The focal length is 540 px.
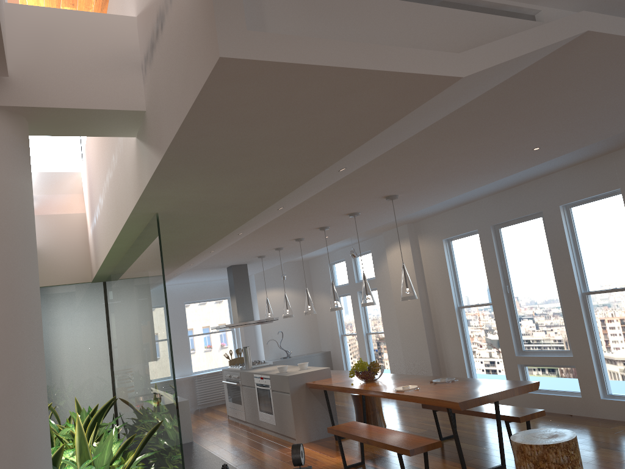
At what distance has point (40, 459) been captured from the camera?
2148 millimetres

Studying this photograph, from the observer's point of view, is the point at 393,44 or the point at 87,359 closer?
the point at 393,44

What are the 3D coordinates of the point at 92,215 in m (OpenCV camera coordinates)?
(-2.26, -0.19, 5.57)

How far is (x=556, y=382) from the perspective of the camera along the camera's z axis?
6.37 meters

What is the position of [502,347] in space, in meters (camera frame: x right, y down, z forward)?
(2.45, 1.47, 7.01)

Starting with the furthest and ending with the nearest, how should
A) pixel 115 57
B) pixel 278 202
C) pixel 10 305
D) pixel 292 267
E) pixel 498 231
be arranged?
pixel 292 267 > pixel 498 231 > pixel 278 202 > pixel 115 57 > pixel 10 305

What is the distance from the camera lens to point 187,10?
1.76m

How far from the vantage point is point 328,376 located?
6.93 metres

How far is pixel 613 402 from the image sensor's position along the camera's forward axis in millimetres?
5662

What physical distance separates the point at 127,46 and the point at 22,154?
0.69 metres

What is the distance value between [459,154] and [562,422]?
361 centimetres

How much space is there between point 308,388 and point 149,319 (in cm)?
354

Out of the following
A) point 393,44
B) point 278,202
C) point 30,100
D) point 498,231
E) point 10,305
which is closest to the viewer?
point 393,44

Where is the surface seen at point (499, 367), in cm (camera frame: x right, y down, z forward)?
(248, 176, 718)

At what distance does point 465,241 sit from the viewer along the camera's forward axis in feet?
25.1

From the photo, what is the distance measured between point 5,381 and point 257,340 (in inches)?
374

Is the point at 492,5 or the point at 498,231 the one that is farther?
the point at 498,231

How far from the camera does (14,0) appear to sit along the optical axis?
6566 mm

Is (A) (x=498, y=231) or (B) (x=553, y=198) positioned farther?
(A) (x=498, y=231)

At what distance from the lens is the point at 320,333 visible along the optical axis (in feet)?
38.3

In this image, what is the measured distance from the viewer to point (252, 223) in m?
4.46

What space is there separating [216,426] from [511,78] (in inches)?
297

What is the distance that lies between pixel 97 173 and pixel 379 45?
147 inches
